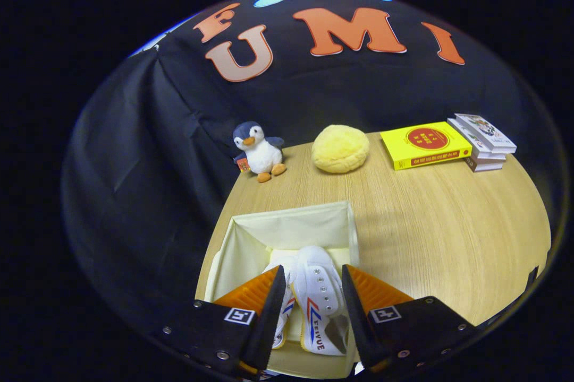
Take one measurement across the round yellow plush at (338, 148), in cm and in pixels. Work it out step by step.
True span: about 15.8 cm
Edge pixels: (311, 146), (368, 151)
Span in the image = sqrt((368 - 311)^2 + (151 - 146)^2) = 57 px
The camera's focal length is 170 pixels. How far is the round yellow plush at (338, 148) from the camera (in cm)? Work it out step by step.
Distance from the camera = focal length * true span / span in the image = 170 * 15.8 / 57 = 47.1 cm
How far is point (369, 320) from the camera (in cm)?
6.3
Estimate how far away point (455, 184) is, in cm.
35.8
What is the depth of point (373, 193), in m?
0.433
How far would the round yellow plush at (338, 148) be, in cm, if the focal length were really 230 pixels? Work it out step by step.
Distance from the camera = focal length * true span / span in the image = 230 * 15.8 / 57 = 63.8 cm
